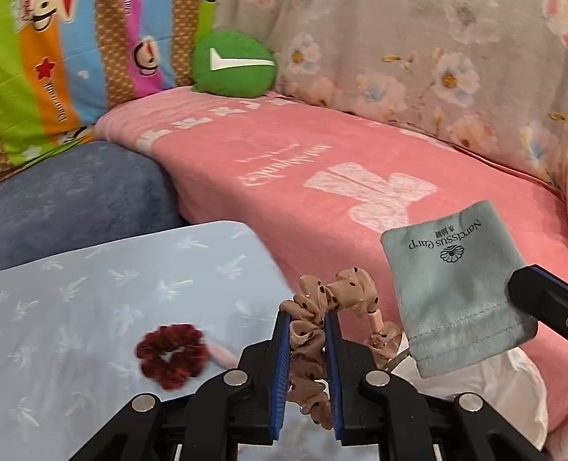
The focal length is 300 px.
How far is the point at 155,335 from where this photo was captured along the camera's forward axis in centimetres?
30.7

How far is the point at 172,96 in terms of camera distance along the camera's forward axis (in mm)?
1015

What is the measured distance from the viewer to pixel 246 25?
1081 millimetres

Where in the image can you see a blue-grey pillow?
[56, 201]

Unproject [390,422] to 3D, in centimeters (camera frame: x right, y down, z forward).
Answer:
(2.4, 4.5, 5.7)

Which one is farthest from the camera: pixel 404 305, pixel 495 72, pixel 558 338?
pixel 495 72

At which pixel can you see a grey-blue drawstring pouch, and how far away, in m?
(456, 285), 0.135 m

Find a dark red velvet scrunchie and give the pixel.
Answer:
(172, 354)

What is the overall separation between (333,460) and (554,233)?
0.71 meters

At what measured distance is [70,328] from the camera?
1.034 feet

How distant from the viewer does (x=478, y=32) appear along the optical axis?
0.63m

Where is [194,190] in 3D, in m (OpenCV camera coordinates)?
(-0.205, -0.092, 0.671)

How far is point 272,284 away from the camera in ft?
1.39

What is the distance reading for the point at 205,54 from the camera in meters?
1.06

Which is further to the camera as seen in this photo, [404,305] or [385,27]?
[385,27]

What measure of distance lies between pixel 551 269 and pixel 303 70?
1058mm

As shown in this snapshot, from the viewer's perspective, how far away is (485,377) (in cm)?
35.9

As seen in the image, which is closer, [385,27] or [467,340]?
[467,340]

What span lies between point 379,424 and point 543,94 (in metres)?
1.03

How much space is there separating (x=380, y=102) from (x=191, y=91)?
737mm
